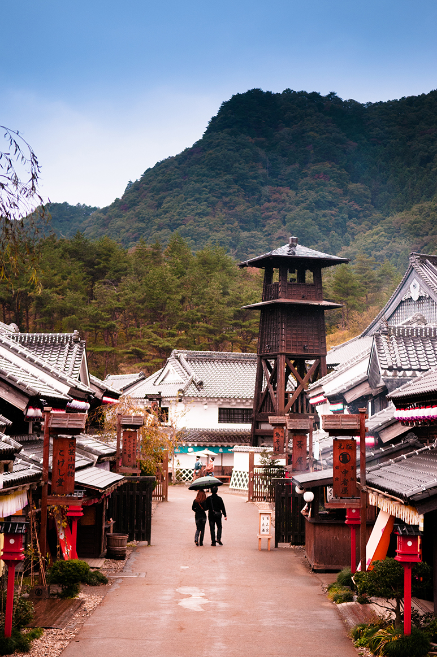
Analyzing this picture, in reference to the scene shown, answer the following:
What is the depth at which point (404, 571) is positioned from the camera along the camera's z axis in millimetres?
9300

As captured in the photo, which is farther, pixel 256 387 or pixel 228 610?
pixel 256 387

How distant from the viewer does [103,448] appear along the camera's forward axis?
18.1 metres

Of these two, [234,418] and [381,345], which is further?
[234,418]

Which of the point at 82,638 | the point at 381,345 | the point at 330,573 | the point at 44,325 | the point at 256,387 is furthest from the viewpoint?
the point at 44,325

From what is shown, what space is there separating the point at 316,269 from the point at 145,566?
24.1 meters

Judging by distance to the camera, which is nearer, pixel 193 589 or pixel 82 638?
pixel 82 638

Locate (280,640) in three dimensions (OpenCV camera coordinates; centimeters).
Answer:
(88, 442, 969)

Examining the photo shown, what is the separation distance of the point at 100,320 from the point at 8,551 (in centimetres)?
4747

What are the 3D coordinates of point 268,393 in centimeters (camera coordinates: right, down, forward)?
(267, 344, 3632)

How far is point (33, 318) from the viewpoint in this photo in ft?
195

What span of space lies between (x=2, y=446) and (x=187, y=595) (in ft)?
18.3

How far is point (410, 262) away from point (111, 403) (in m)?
14.8

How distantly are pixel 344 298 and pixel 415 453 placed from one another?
53.7 meters

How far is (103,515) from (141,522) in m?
2.83

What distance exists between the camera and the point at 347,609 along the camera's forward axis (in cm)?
1135

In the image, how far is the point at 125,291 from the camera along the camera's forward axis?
58.6m

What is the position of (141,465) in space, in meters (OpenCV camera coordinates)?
(-2.69, 4.78, 23.94)

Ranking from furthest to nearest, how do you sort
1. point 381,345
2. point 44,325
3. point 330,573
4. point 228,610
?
point 44,325 > point 381,345 > point 330,573 > point 228,610

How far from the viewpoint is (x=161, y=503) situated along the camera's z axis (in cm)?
2864

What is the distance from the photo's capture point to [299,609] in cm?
1158

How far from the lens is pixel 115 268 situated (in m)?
63.9

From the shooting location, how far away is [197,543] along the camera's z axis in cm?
1846
